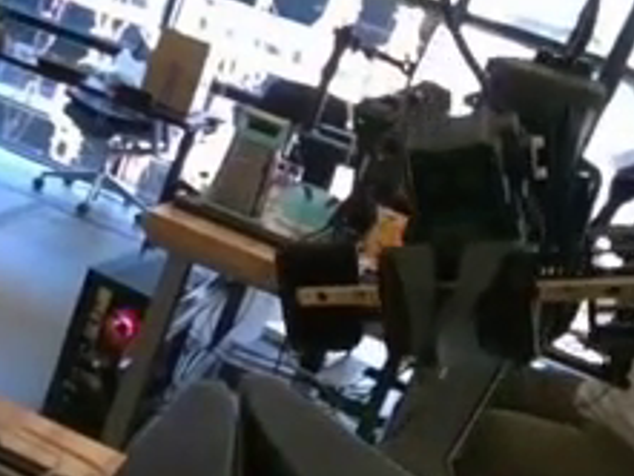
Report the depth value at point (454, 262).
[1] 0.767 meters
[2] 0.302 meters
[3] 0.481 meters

[3] 0.481 meters

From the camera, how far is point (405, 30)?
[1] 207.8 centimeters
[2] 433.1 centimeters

[2] 433.1 centimeters

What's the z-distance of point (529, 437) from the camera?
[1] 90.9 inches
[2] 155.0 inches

[1] 90.9 inches

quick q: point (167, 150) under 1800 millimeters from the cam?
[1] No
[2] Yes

[1] No

